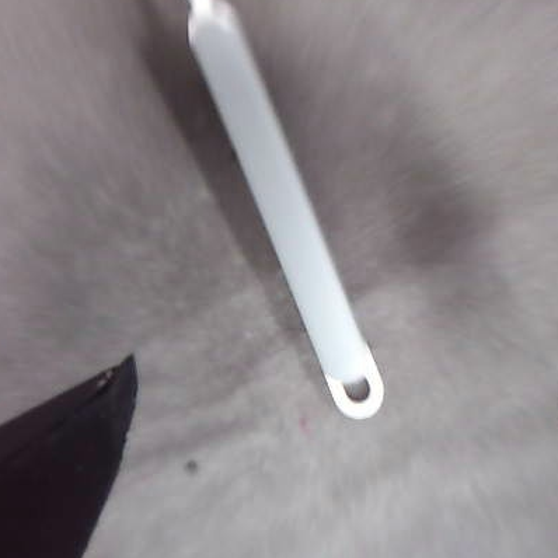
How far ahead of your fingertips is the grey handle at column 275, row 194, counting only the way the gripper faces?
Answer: Along the tool axis, the grey handle at column 275, row 194 sits beyond the tool tip by 13cm.
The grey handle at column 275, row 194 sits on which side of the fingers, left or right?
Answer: In the photo, the grey handle at column 275, row 194 is found to the left of the gripper.
